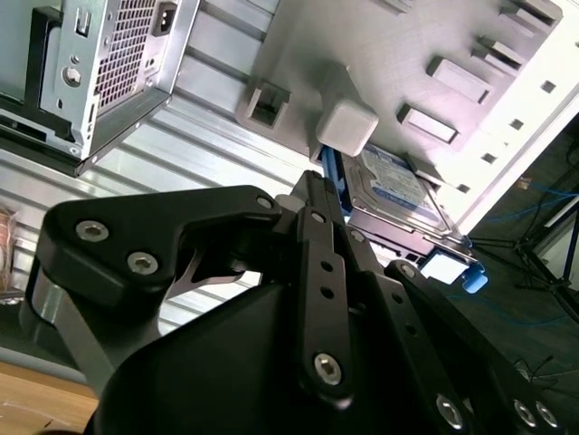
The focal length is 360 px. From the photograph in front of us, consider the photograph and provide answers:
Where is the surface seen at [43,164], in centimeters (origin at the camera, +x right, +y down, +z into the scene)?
(-13.7, -2.8, 19.8)

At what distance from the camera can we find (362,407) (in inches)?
2.63

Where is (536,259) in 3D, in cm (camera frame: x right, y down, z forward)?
(84.3, 15.0, 120.7)

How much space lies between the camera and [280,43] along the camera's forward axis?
1.027 ft

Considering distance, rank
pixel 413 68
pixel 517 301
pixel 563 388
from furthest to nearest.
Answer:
pixel 563 388, pixel 517 301, pixel 413 68

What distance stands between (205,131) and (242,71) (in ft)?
0.237

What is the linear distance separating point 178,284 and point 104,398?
4.3 cm

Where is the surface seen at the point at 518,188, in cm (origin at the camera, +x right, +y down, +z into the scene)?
(82.5, -9.5, 127.2)

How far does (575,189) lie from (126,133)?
1.512 m

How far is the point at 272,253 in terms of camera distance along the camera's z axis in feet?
0.366

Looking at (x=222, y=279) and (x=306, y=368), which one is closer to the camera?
(x=306, y=368)

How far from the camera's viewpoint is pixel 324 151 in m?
0.321

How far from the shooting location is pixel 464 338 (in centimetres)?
9.8

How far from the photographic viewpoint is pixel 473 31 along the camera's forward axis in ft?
0.984

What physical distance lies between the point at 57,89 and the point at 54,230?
0.141 meters

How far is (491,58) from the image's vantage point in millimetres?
289

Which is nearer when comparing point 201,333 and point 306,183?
point 201,333

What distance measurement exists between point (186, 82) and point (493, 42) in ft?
0.881

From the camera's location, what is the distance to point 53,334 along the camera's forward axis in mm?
81

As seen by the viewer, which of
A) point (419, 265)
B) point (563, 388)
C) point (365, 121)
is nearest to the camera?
point (365, 121)

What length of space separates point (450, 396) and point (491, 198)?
1.243 feet

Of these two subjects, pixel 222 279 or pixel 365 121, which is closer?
pixel 222 279

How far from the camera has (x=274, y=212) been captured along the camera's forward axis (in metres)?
0.117
